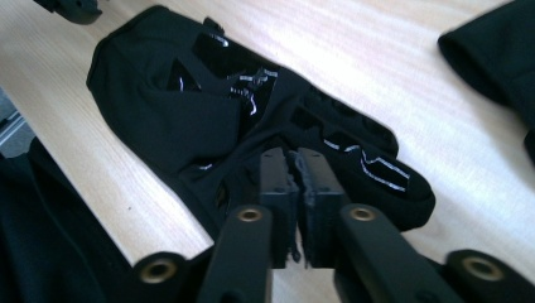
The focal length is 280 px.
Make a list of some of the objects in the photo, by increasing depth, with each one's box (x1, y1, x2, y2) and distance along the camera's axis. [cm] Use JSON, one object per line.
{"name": "black fabric", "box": [438, 0, 535, 129], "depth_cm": 13.2}
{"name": "black fabric", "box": [87, 6, 435, 237], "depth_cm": 15.8}
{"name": "black fabric", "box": [0, 140, 130, 303], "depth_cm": 18.5}

